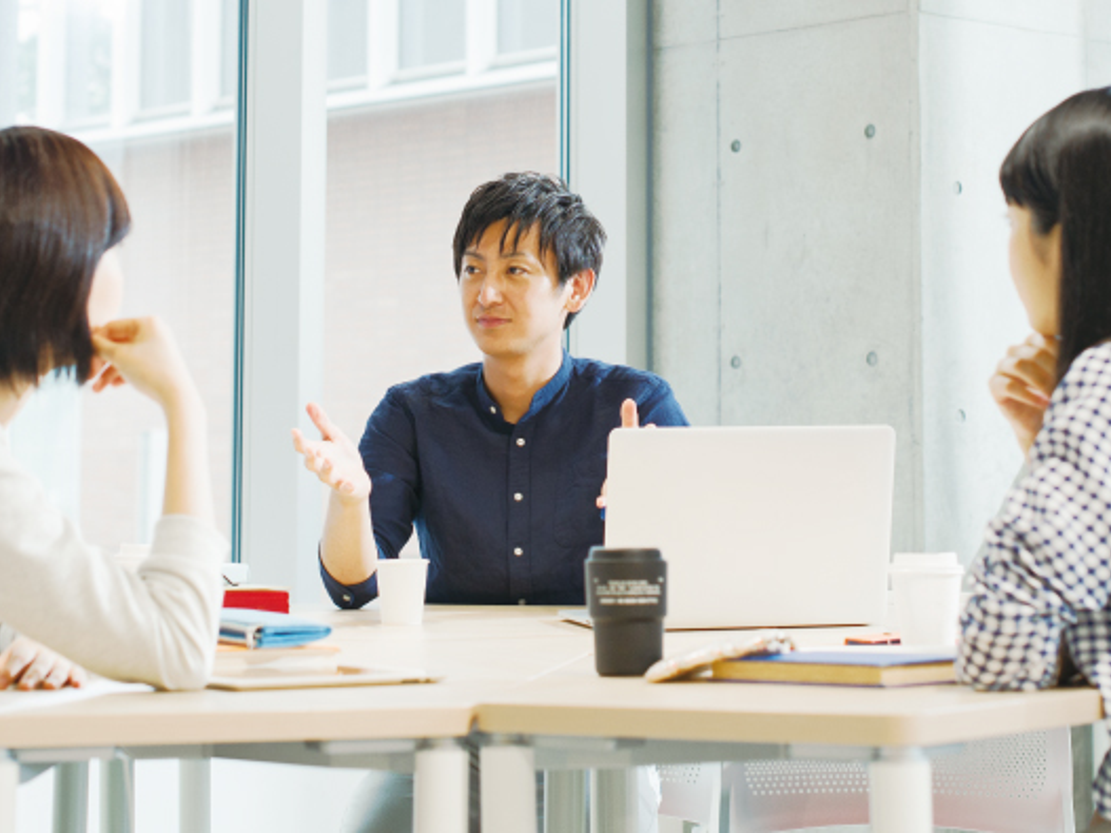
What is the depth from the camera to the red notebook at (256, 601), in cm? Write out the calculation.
Edges: (223, 595), (289, 601)
True span across the line of sight ~ 8.7 cm
Apparent span = sqrt((289 - 223)**2 + (601 - 595)**2) = 66 px
Focal length ~ 1900 px
Distance from the camera = focal length * true span / apparent span = 1900 * 8.7 / 66 = 250.5 cm
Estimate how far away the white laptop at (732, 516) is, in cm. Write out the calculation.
Edges: (604, 523), (891, 523)
True span across the line of sight ~ 34.4 cm
Apparent span = 891 - 604 = 287 px
Distance from the camera = focal length * true span / apparent span = 1900 * 34.4 / 287 = 227.7 cm
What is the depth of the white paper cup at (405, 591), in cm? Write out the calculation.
Edges: (402, 558), (402, 625)
True span across the line of sight ~ 9.0 cm
Apparent span = 625 - 558 = 67 px
Distance from the camera = focal length * true span / apparent span = 1900 * 9.0 / 67 = 255.2 cm
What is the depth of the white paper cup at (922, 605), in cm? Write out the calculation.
Edges: (926, 552), (926, 645)
True span across the line of sight ~ 10.8 cm
Apparent span = 645 - 552 = 93 px
Distance from the camera = focal length * true span / apparent span = 1900 * 10.8 / 93 = 220.6 cm
